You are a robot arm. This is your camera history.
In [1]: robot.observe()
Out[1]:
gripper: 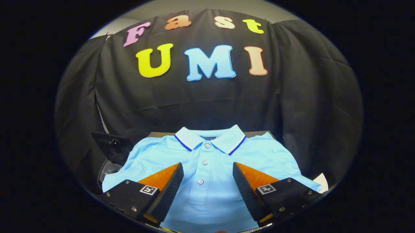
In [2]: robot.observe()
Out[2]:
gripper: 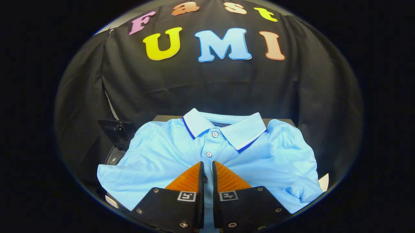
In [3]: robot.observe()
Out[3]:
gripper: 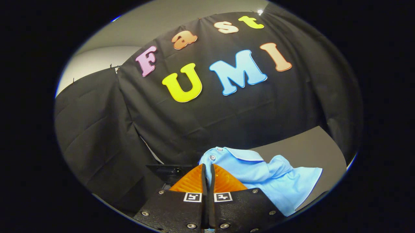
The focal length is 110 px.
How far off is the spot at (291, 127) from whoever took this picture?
29.2 inches

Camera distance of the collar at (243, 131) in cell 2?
7.1 inches

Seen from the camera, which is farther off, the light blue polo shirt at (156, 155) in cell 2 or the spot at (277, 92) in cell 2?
The spot at (277, 92) in cell 2

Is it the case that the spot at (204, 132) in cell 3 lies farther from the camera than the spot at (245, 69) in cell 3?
Yes

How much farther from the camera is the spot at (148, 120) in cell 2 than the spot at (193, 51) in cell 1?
9.7 inches

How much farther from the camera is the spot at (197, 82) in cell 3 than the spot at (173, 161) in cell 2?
25.2 inches

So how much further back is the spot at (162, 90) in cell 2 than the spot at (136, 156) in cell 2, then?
23.1 inches

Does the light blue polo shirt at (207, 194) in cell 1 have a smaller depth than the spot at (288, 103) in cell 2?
Yes

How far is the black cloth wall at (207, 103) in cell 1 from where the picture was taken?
32.0 inches

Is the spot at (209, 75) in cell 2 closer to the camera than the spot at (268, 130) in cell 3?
Yes

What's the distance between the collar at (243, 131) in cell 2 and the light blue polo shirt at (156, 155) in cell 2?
6.5 inches

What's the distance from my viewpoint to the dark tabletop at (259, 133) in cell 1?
11.2 inches

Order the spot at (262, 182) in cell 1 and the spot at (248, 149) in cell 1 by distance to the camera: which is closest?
The spot at (262, 182) in cell 1

